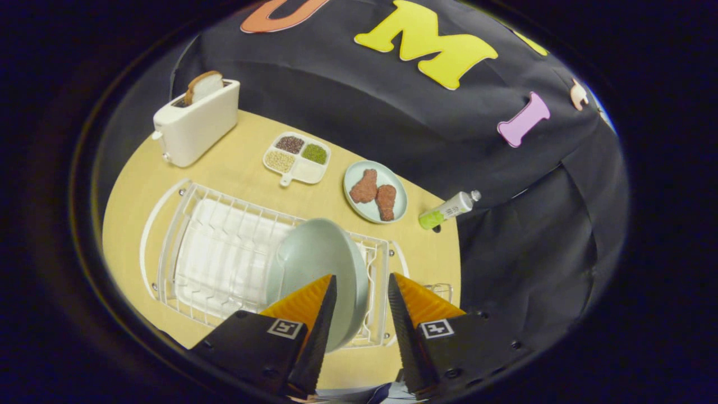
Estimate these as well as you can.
Q: What's the range from the camera to the point at (436, 126) (mm)?
A: 504
Q: When you look at this picture and think about how far things are from the camera, which would you say is nearer, the point at (279, 312) or the point at (321, 181)?
A: point at (279, 312)
Q: Say which is nearer to the lens: the point at (479, 96) or the point at (245, 199).
A: point at (245, 199)
